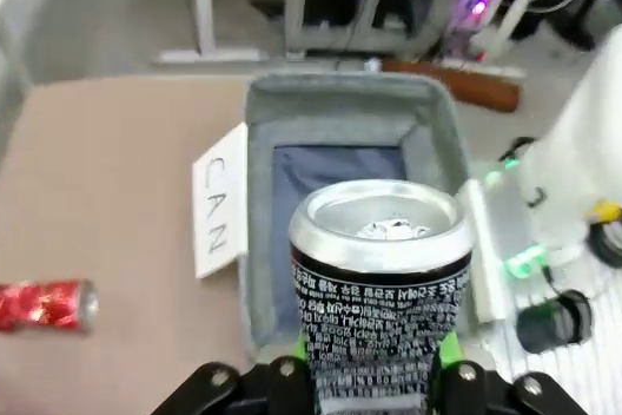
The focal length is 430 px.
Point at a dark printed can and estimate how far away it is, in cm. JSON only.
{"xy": [381, 246], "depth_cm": 10.0}
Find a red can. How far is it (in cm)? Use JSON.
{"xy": [66, 305], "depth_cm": 34.3}
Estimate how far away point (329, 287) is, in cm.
10.3
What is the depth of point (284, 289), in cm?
42.7
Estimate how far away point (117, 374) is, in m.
0.366
